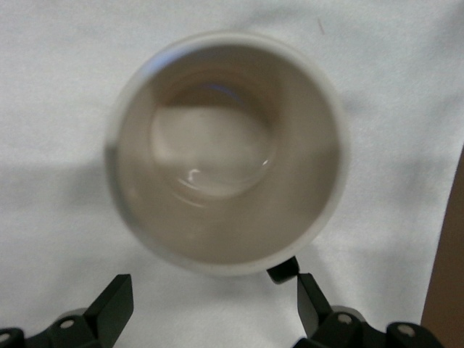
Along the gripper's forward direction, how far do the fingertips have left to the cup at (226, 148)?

Approx. 38 millimetres.

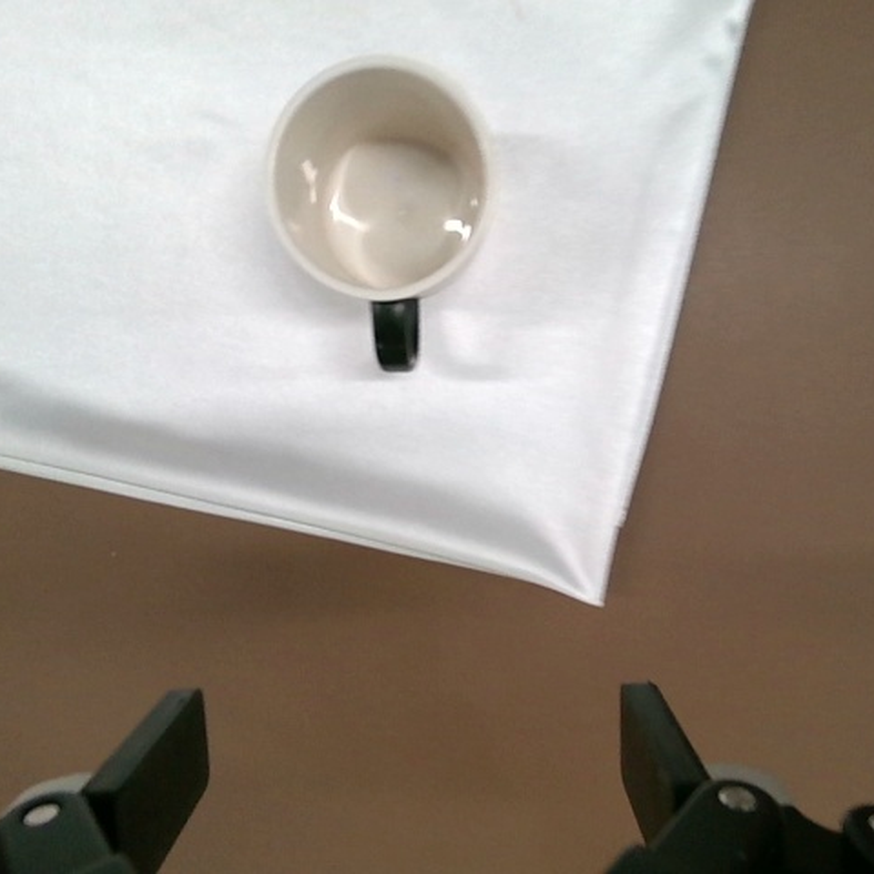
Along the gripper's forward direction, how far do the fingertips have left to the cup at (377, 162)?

Approx. 219 millimetres.

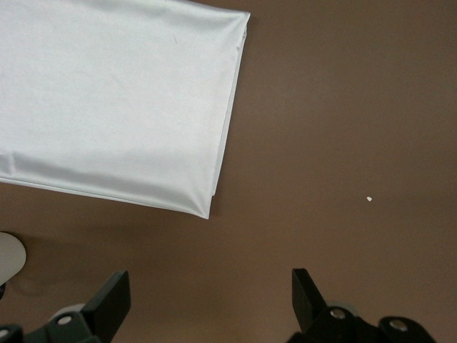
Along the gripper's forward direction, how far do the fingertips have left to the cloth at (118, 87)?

Approx. 320 millimetres.

